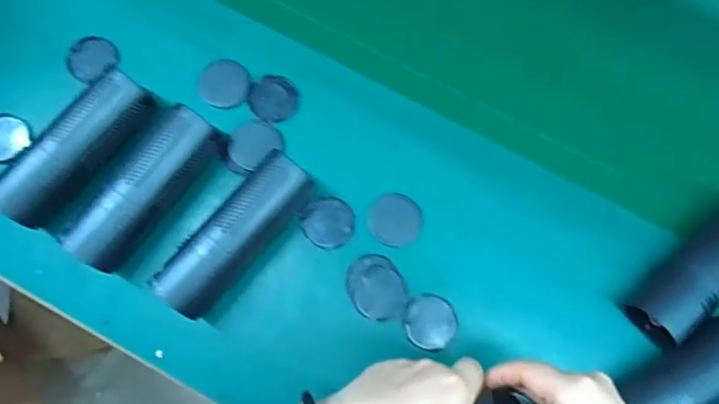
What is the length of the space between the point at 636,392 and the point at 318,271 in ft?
0.981

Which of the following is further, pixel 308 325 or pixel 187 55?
pixel 187 55

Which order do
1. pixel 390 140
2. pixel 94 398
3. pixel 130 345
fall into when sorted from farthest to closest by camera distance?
pixel 94 398, pixel 390 140, pixel 130 345

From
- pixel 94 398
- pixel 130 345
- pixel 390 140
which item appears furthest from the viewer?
pixel 94 398

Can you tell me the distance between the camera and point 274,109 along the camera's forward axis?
0.555 m

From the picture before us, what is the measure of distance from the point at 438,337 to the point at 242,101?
12.16 inches

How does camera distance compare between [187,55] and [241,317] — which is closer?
[241,317]

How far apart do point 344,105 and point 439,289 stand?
0.216 meters

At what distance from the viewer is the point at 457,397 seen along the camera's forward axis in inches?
12.91

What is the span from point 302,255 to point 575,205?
27.4 cm

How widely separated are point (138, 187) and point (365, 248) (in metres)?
0.213

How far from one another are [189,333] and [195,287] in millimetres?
64

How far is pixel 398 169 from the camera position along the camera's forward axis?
1.823ft

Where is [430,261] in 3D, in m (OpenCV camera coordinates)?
(0.071, 0.059, 0.523)

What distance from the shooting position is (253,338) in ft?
1.660

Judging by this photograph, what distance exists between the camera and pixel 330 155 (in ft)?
1.816

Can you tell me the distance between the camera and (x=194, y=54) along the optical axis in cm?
57.7

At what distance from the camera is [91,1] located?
59.3cm

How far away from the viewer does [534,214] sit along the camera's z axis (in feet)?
1.743

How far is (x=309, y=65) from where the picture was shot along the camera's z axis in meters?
0.578

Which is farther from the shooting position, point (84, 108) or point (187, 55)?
point (187, 55)

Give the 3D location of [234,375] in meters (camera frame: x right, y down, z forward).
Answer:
(-0.114, 0.159, 0.495)

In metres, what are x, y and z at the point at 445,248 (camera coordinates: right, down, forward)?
(0.086, 0.047, 0.529)
